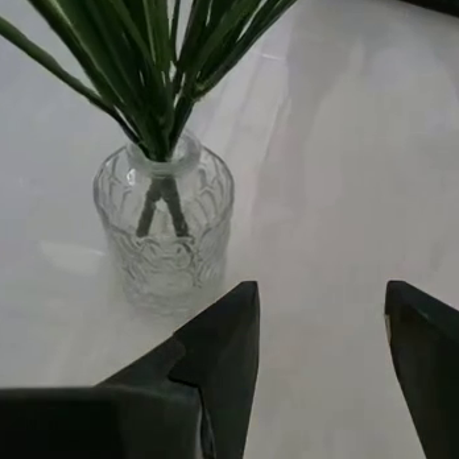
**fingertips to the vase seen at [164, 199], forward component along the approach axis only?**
around 7.9 centimetres

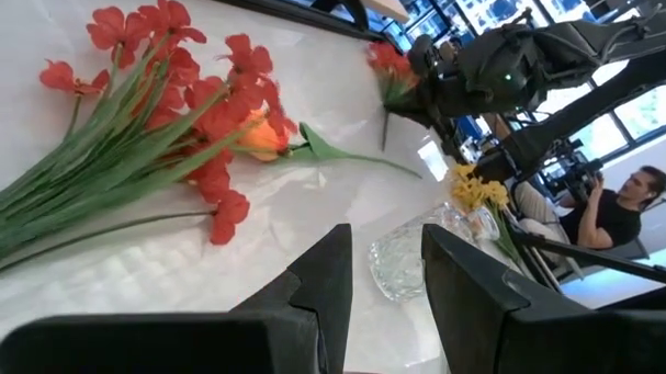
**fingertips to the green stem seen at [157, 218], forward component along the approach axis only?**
around 8.9 centimetres

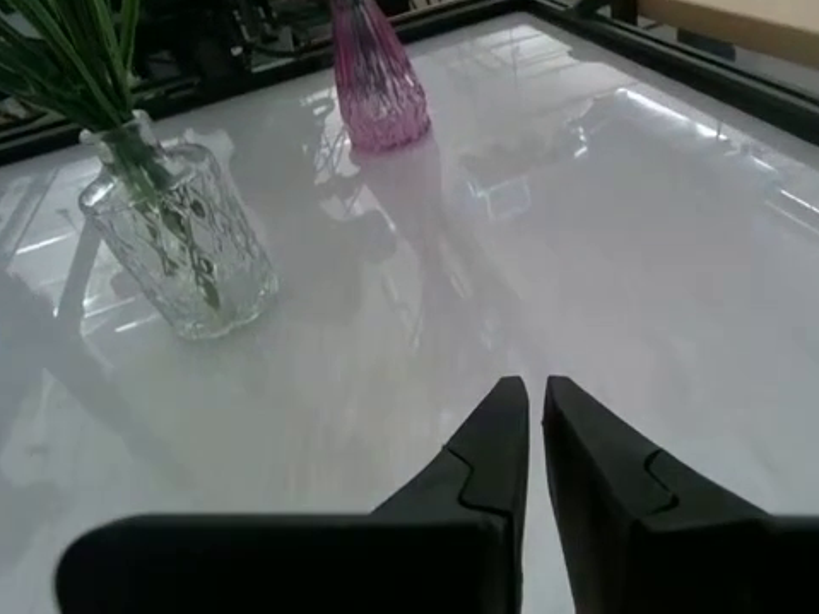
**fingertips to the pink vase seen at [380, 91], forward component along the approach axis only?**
around 35.1 centimetres

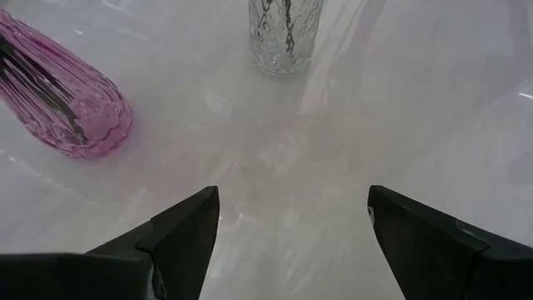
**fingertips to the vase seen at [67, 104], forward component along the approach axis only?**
around 9.7 centimetres

